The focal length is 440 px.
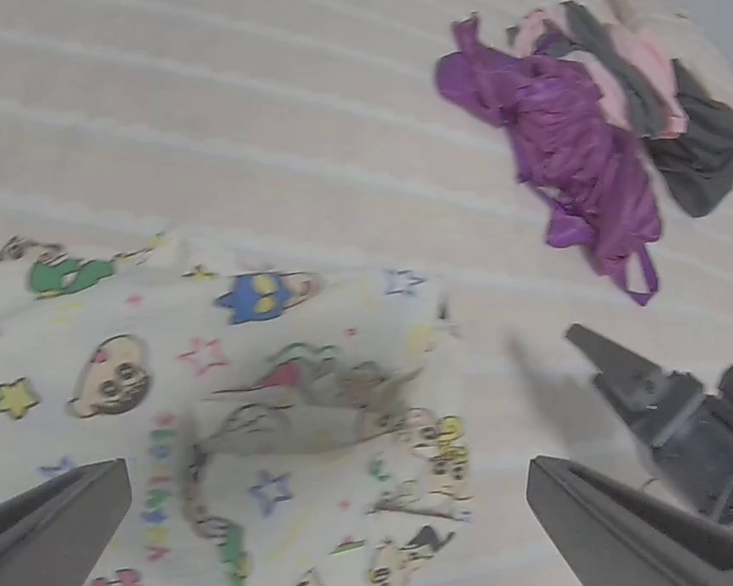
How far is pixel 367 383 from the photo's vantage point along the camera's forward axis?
27.1 cm

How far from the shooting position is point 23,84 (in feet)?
0.844

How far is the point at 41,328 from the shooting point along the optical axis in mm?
191

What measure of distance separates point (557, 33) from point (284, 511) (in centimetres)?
62.5

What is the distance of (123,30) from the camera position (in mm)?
309

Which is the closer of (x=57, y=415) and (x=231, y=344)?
(x=57, y=415)

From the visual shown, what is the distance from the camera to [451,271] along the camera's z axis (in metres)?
0.365

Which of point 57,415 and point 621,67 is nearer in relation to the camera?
point 57,415

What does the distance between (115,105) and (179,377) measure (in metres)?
0.221

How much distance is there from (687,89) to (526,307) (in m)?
0.417

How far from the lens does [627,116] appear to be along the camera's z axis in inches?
19.31

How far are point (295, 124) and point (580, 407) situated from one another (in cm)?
35.6

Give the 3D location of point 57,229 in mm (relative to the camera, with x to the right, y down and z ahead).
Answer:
(-203, -39, 244)

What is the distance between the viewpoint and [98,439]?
0.193 m

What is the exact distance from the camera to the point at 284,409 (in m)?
0.234

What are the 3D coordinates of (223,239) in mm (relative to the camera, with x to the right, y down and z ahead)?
(-99, -37, 292)

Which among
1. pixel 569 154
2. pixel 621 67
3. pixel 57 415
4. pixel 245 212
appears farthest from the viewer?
pixel 621 67

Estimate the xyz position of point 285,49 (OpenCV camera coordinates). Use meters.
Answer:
(-0.075, -0.231, 0.373)

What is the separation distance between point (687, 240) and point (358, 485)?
61.6 cm

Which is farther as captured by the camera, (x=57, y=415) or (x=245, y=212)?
(x=245, y=212)

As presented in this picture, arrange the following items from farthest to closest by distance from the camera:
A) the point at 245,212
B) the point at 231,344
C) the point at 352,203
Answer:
the point at 352,203
the point at 245,212
the point at 231,344

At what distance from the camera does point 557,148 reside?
0.429 m

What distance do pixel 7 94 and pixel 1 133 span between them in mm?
40
